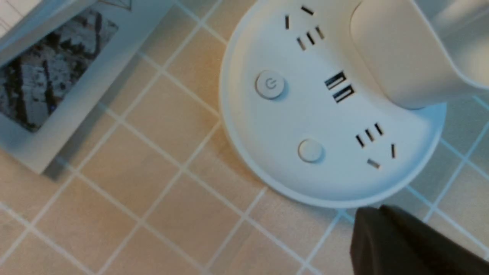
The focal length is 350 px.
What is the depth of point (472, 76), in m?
0.143
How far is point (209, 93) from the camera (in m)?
0.205
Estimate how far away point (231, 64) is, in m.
0.180
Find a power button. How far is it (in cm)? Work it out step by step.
Location: (270, 81)
Edge pixels: (257, 78), (283, 91)
Apparent size = √((283 − 257)² + (91 − 78)²) = 29 px
Actual size ≈ 1.5 cm
Distance from the camera = focal length × actual size ÷ apparent size = 350 × 1.5 ÷ 29 = 18.1 cm
